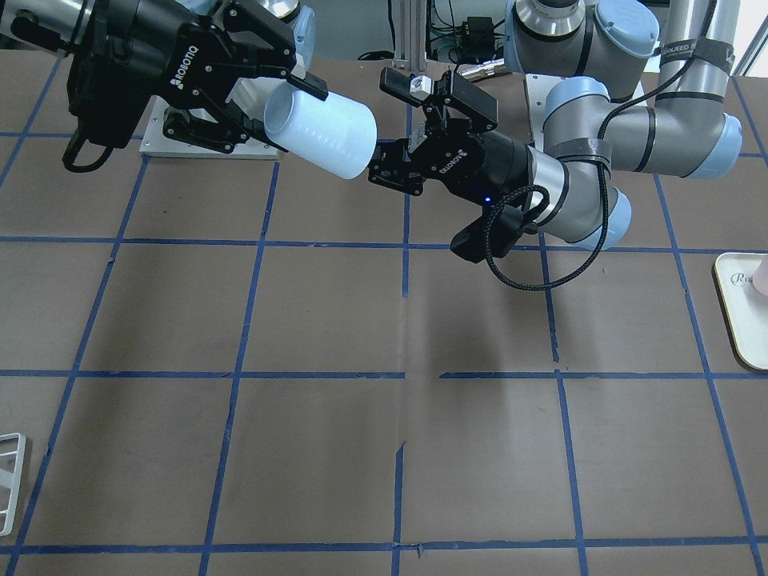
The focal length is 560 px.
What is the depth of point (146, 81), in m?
0.371
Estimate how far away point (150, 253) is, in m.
0.942
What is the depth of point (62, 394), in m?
0.808
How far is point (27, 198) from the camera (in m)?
0.986
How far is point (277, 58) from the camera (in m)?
0.462
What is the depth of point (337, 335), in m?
0.879
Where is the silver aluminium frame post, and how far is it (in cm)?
(410, 28), 110.9 cm
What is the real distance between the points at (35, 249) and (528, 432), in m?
0.866
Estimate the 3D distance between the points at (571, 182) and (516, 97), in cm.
65.4
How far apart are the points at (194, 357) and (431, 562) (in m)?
0.464
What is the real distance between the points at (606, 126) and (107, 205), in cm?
86.5
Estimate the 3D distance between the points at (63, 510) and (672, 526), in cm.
81.8
